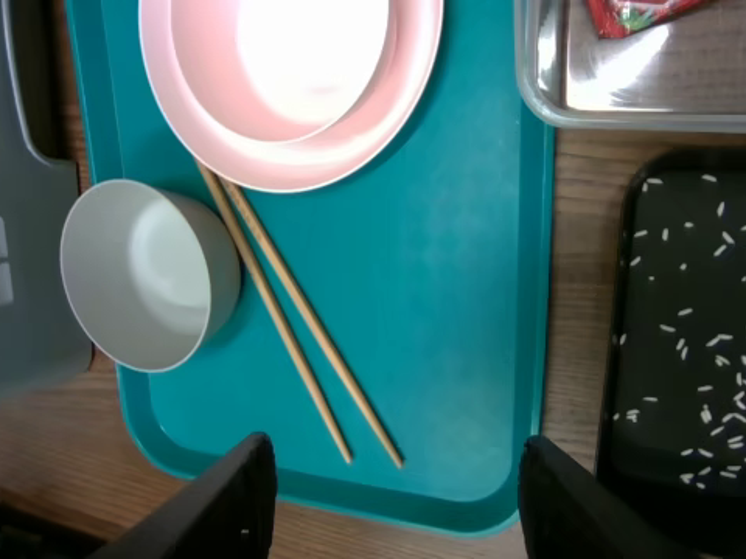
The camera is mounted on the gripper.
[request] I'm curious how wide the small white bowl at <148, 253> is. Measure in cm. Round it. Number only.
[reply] 12
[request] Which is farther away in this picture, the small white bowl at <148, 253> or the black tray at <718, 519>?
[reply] small white bowl
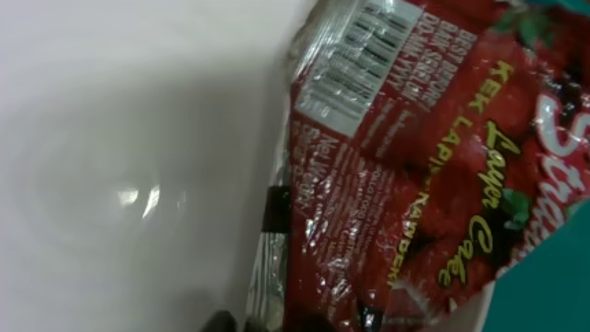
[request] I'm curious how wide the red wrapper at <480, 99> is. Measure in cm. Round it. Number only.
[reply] 8
